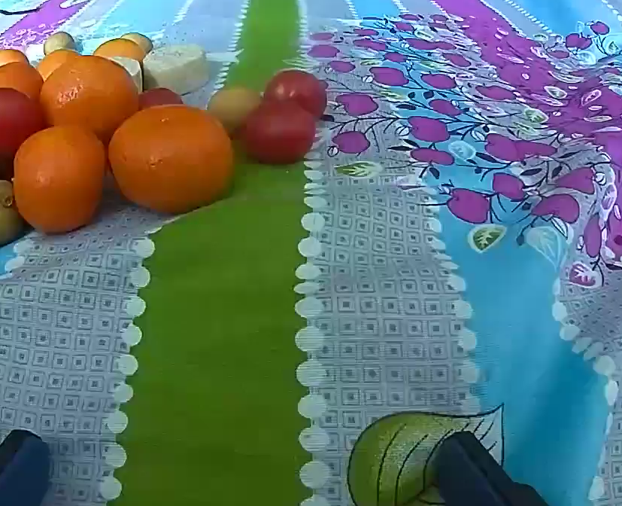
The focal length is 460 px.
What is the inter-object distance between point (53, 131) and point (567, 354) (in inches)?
7.28

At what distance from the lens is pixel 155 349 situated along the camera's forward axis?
0.12m

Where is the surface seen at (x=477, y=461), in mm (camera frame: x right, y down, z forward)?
(37, 43, 87)

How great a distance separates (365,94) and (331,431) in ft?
0.61

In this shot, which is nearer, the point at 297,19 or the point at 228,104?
the point at 228,104

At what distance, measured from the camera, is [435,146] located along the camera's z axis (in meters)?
0.20

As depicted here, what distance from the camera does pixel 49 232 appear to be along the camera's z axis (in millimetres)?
147

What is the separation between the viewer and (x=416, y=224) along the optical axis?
15.7 cm

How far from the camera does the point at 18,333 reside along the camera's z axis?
112 millimetres

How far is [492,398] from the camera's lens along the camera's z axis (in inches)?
4.40

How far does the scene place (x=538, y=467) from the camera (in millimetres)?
98

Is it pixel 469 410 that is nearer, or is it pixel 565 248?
pixel 469 410

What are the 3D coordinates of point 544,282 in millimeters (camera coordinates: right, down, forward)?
(75, 7, 134)

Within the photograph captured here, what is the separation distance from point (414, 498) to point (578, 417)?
0.169ft

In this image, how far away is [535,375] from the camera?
0.12 metres

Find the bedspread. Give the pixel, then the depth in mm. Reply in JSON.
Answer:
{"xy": [217, 330], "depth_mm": 121}

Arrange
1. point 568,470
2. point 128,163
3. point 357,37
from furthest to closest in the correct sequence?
1. point 357,37
2. point 128,163
3. point 568,470

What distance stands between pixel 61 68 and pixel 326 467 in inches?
7.00
